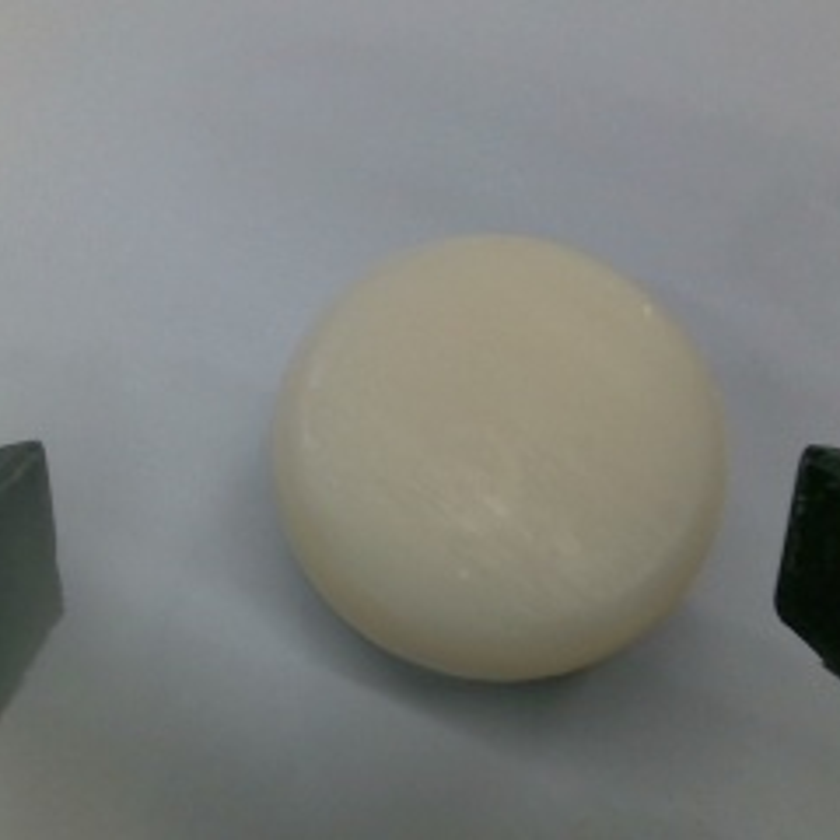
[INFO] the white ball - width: 6.3 centimeters.
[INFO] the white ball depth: 10.2 centimeters.
